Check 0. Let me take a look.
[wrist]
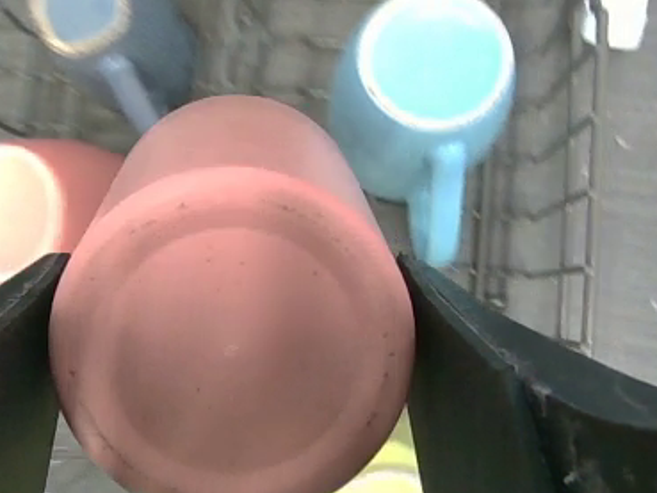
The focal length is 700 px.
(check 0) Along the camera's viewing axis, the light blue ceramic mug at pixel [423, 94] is 26.4 centimetres out.
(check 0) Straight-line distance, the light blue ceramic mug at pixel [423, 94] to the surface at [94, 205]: 13.8 centimetres.
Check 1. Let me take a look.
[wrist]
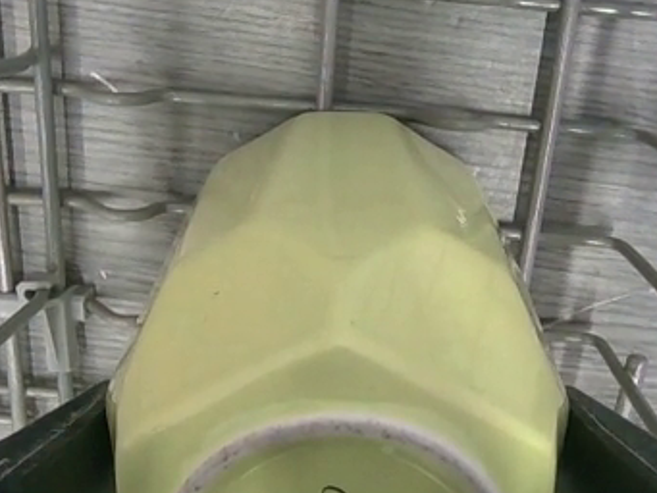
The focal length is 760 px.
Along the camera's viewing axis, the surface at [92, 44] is 19.3 centimetres out.
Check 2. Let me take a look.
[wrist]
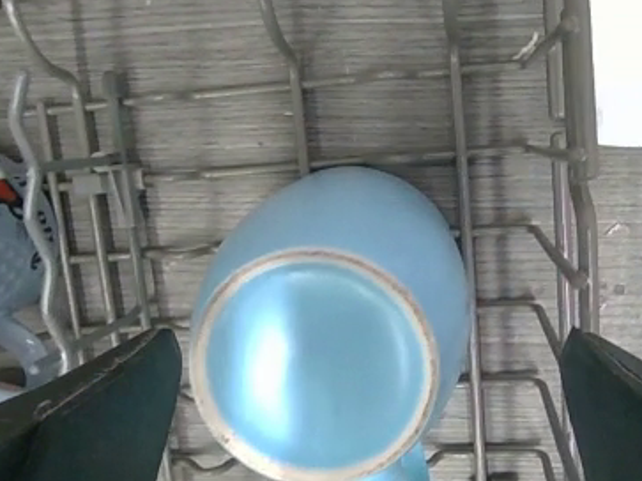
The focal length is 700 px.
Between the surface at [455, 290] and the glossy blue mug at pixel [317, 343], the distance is 4.2 centimetres.
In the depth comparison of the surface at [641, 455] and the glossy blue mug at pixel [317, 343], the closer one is the surface at [641, 455].
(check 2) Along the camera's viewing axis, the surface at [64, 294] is 28.5 centimetres out.
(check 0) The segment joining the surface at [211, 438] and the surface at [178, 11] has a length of 28.6 centimetres.
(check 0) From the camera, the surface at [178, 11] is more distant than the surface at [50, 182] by 8.7 centimetres.
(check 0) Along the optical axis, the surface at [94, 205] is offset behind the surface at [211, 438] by 16.5 centimetres.
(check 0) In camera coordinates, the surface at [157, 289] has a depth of 10.9 centimetres.
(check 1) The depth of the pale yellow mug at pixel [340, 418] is 8.9 centimetres.
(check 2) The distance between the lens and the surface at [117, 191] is 26.5 centimetres.
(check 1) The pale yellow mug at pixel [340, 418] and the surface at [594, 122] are 13.4 centimetres apart.
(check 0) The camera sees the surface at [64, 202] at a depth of 26.3 centimetres.
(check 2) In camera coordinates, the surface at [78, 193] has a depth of 27.0 centimetres.
